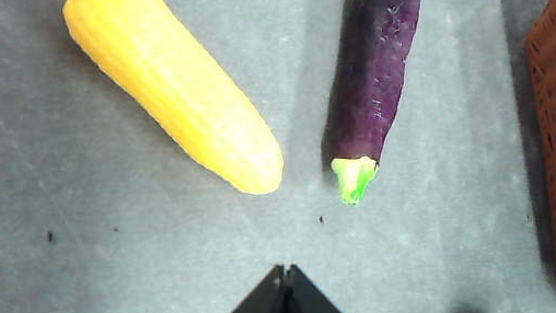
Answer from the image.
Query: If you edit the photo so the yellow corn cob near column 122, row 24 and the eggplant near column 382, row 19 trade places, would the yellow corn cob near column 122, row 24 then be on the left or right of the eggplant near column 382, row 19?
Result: right
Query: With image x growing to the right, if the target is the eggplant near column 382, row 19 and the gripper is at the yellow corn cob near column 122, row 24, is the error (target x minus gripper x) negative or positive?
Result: positive
